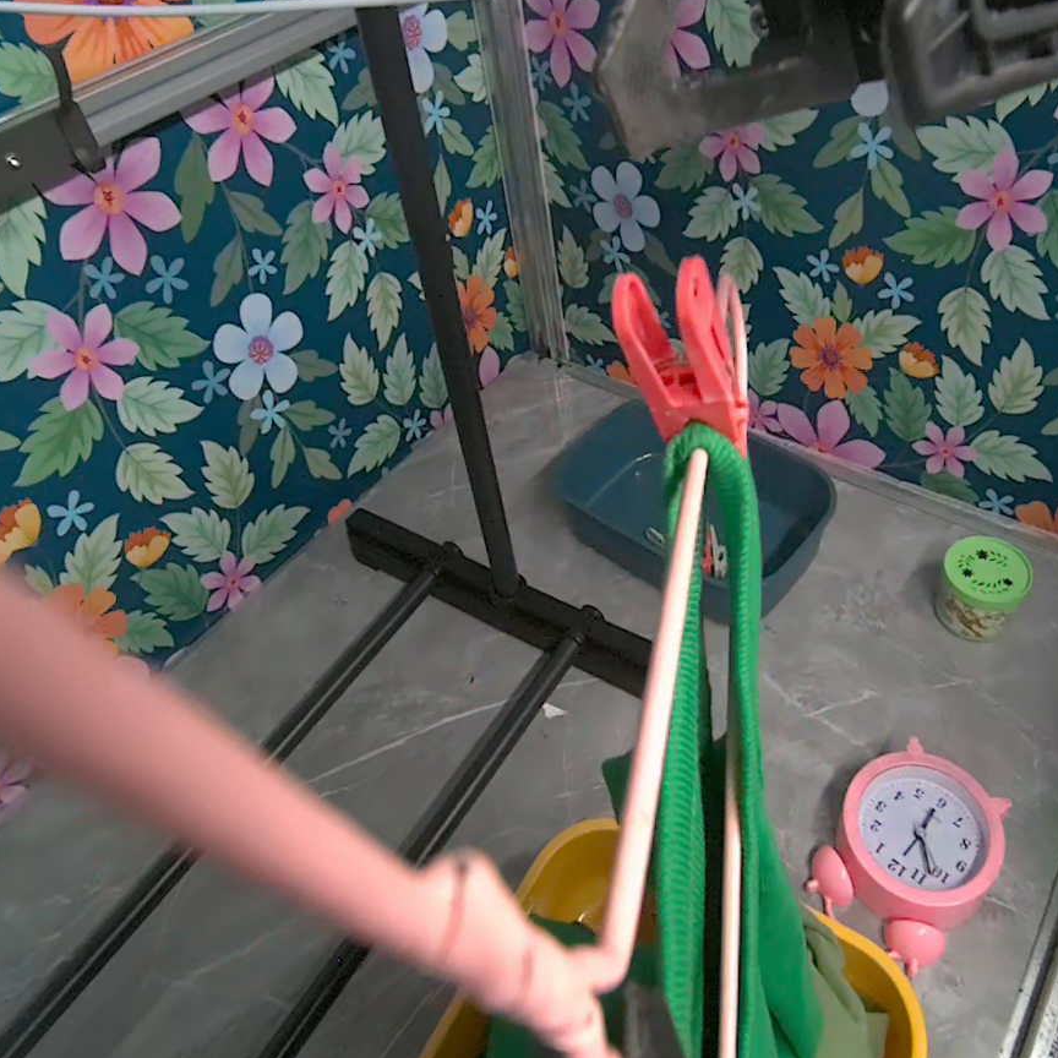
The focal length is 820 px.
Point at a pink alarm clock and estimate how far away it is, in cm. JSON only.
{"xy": [919, 856], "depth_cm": 56.4}
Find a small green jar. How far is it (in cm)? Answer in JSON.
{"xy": [983, 581], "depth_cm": 67.2}
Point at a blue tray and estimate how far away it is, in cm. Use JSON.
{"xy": [607, 474], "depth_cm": 84.4}
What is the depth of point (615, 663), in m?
0.691
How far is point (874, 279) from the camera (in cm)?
76.3
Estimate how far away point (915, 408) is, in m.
0.828
